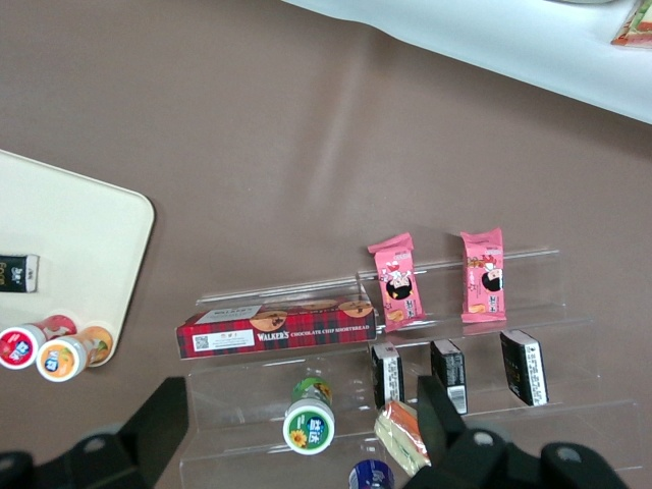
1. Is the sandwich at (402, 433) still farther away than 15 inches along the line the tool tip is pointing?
No.
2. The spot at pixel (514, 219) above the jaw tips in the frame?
Yes.
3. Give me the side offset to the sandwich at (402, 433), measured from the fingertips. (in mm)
Right: 83 millimeters.
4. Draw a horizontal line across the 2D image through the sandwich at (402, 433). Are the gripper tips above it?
Yes.
